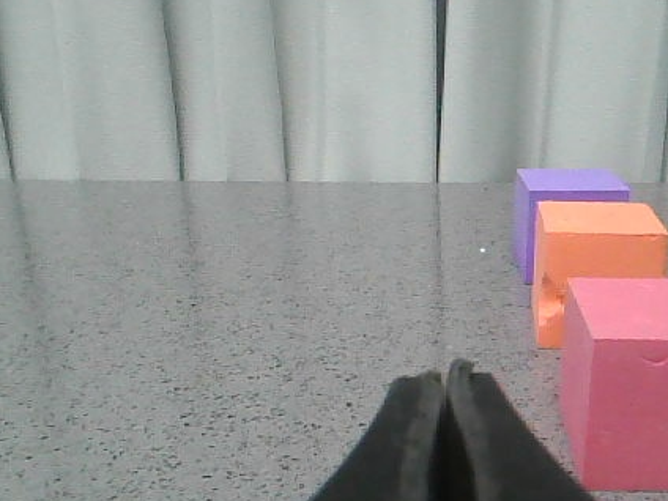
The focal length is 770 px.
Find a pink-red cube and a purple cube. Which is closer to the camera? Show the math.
Pink-red cube: pixel (664, 367), depth ≈ 26.3 cm
Purple cube: pixel (538, 186), depth ≈ 46.4 cm
Compare the depths: 26.3 < 46.4
Closer: pink-red cube
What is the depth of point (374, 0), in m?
0.68
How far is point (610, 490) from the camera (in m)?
0.28
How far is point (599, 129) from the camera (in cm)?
71.7
